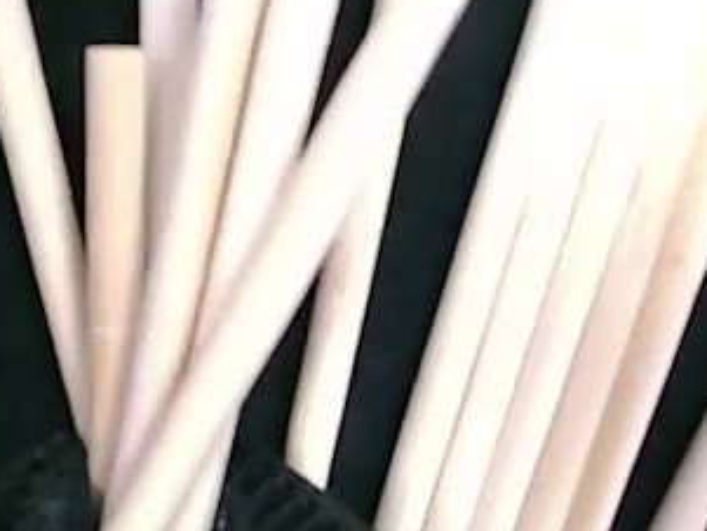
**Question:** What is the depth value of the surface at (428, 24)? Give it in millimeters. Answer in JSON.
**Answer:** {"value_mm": 114}

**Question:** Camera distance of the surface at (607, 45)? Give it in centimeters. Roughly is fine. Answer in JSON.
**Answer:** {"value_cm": 12}

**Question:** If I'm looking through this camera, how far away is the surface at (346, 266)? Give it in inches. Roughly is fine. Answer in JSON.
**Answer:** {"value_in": 5}

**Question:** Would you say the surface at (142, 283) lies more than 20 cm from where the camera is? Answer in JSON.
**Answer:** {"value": false}

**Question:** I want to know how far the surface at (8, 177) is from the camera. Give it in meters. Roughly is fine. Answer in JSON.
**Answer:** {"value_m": 0.11}

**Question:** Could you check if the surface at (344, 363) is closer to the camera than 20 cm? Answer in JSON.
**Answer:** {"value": true}

